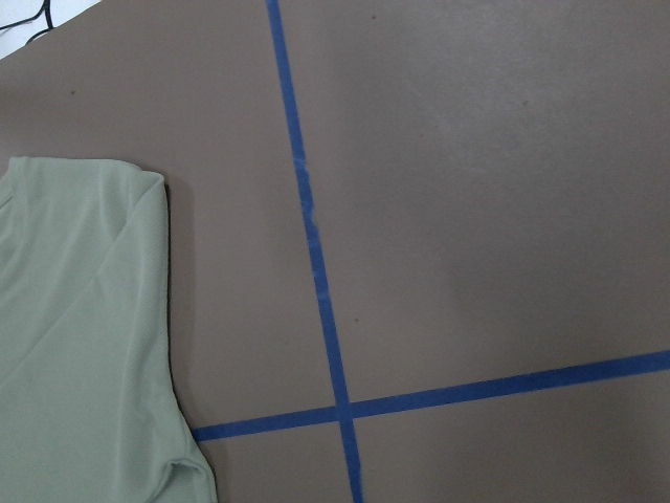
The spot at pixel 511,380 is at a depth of 29 cm.
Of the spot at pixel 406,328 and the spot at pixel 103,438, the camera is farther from the spot at pixel 103,438.
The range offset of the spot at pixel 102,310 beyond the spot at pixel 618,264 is 13 cm.
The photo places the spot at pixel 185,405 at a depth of 37 cm.
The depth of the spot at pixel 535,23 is 31 cm.
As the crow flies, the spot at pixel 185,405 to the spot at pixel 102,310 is 11 cm.
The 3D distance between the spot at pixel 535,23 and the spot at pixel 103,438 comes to 44 cm.
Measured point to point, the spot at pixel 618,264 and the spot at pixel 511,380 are 9 cm apart.
